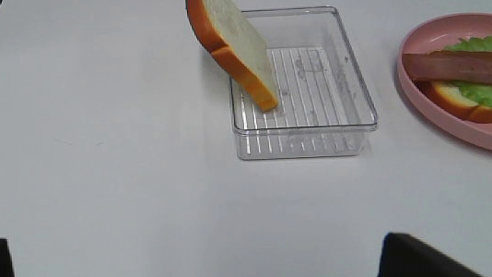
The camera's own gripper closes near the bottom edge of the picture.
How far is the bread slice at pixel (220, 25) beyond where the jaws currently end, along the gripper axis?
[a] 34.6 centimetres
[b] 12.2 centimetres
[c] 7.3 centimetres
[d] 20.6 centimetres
a
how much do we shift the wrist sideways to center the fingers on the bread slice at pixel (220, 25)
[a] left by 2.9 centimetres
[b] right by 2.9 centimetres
b
